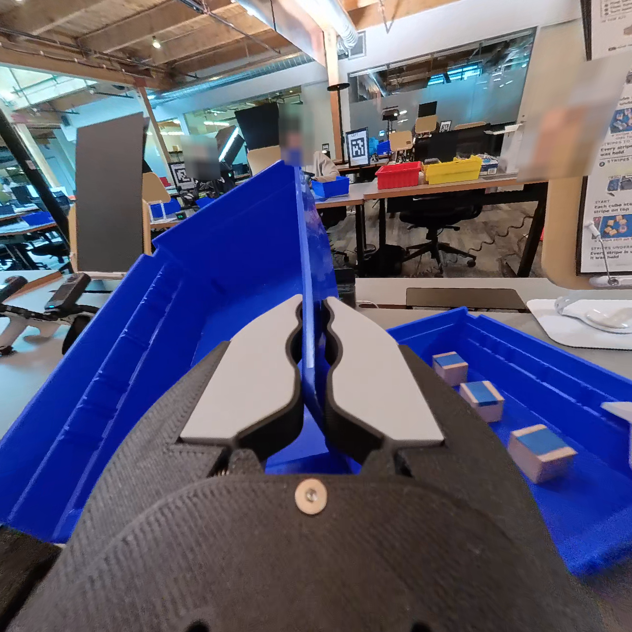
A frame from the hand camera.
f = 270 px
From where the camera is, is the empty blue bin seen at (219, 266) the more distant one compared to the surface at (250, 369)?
yep
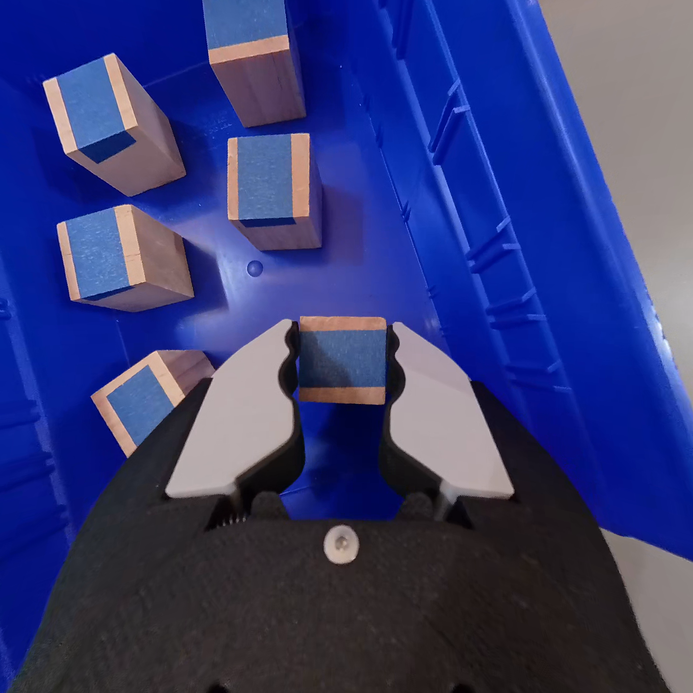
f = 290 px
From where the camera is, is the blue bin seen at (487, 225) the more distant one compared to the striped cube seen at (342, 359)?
nope
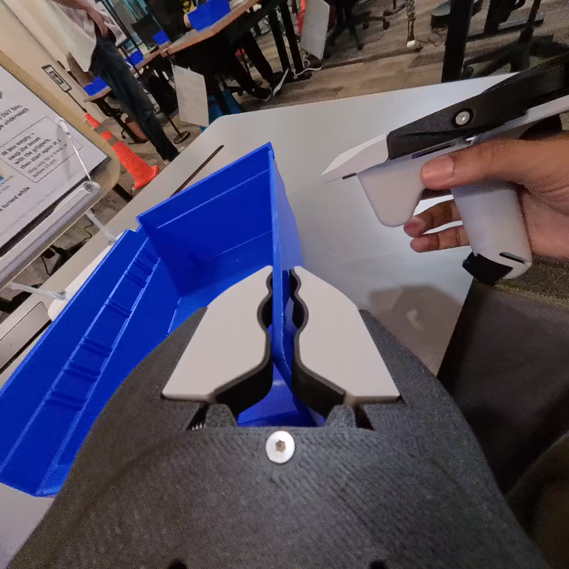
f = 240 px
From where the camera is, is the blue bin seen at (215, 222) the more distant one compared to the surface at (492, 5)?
nope
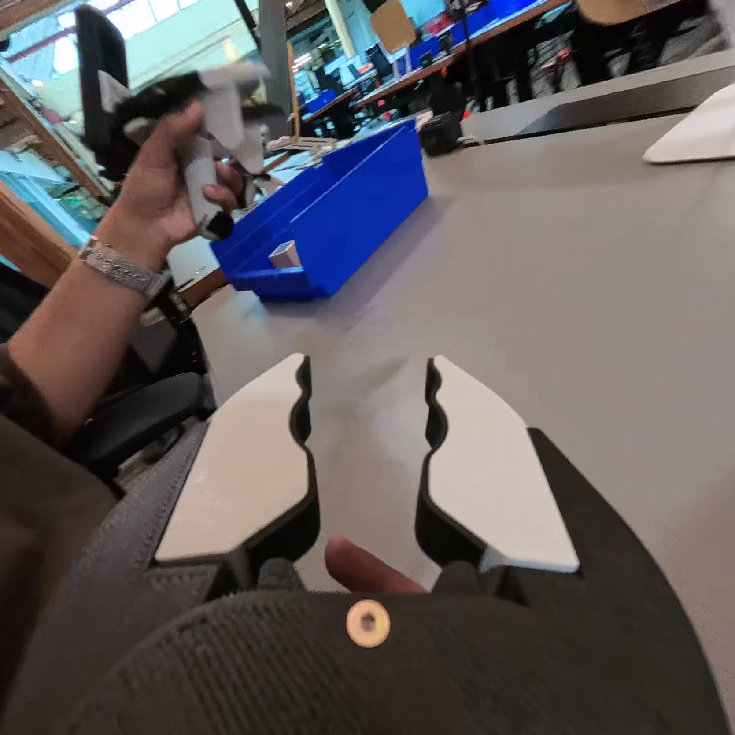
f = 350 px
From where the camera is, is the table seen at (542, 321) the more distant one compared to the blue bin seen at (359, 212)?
nope
